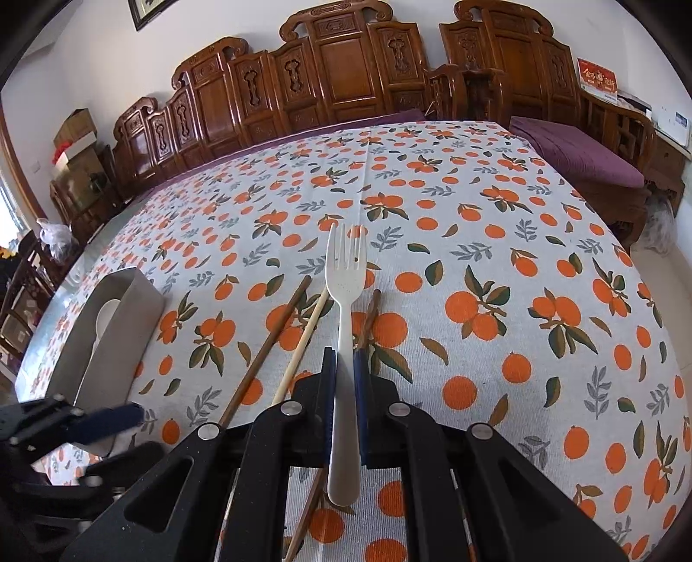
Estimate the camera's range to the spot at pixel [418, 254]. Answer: 22.0 centimeters
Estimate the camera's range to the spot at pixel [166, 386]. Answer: 18.3 centimeters
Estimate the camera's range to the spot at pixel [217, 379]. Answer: 18.0 centimeters
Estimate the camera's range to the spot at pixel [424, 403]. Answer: 14.0 centimeters
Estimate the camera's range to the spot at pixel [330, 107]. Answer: 99.6 centimeters
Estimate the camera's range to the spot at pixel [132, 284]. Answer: 20.7 centimeters
